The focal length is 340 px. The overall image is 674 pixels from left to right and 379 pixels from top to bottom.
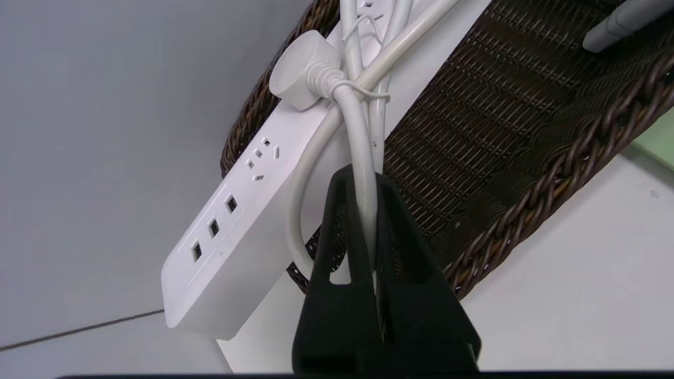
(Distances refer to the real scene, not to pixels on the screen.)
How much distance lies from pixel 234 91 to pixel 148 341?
0.963 feet

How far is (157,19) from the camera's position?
0.629 ft

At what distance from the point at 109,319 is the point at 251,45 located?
0.324m

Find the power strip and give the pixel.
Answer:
[232,226]

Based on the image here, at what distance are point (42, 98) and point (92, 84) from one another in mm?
25

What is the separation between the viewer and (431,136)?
0.947 ft

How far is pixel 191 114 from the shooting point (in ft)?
0.819

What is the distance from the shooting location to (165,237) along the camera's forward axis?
0.325 meters

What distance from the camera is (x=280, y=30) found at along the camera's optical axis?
245mm

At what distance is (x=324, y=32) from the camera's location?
0.241 meters

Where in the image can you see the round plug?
(303, 68)

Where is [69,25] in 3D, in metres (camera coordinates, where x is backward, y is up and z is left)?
(-0.169, 0.083, 0.134)

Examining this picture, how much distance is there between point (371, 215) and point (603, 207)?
7.76 inches

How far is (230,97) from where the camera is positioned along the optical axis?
26.0 centimetres

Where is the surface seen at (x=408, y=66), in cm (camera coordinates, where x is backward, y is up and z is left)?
(-15.9, 5.9, -3.4)

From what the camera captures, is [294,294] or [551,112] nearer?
[551,112]

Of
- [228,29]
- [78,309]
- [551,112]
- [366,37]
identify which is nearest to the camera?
[366,37]

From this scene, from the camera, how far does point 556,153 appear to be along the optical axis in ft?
0.567

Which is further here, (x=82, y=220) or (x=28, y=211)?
(x=82, y=220)
